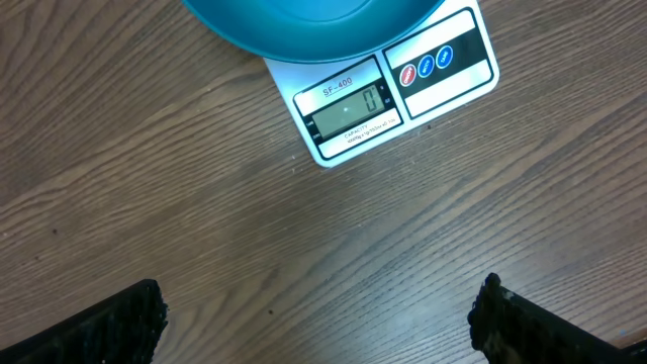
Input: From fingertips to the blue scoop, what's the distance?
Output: Approx. 7.4 inches.
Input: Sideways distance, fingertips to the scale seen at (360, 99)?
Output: Right: 1.1 inches.
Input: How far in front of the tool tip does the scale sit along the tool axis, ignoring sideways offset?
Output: Approx. 7.0 inches.
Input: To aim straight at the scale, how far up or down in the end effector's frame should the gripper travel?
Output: Up: 0.8 inches.
